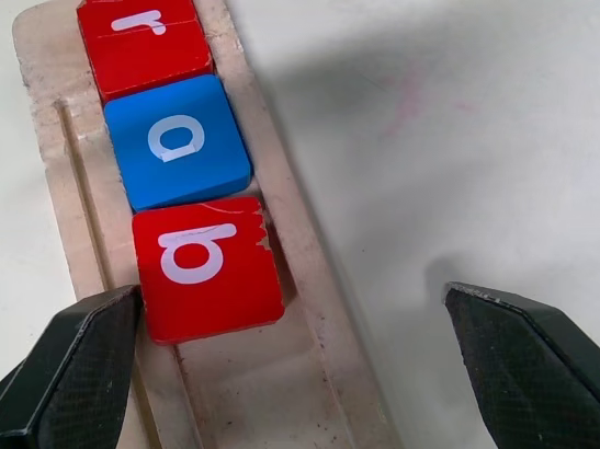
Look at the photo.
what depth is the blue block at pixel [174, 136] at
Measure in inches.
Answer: 4.5 inches or so.
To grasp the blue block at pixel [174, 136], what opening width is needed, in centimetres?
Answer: It's about 3.3 centimetres across.
